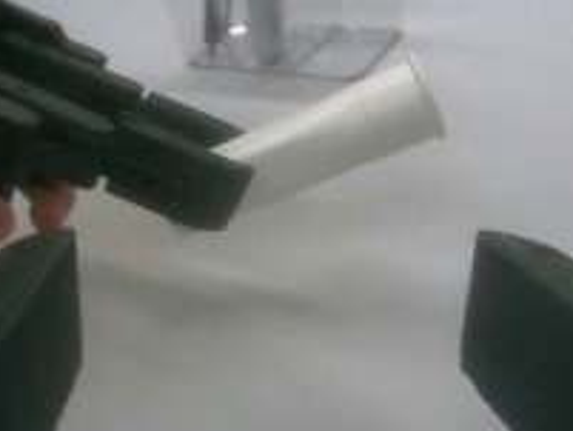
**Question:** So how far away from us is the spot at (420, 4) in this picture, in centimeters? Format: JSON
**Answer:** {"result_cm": 39.5}

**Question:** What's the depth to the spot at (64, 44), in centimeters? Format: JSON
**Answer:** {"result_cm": 21.2}

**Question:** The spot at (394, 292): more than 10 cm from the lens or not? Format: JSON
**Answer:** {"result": true}

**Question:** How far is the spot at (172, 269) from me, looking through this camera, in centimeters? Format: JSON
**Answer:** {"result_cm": 25.2}

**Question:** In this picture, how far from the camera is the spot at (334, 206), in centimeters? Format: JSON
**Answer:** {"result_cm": 26.2}

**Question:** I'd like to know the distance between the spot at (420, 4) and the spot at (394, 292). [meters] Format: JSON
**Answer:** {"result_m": 0.239}

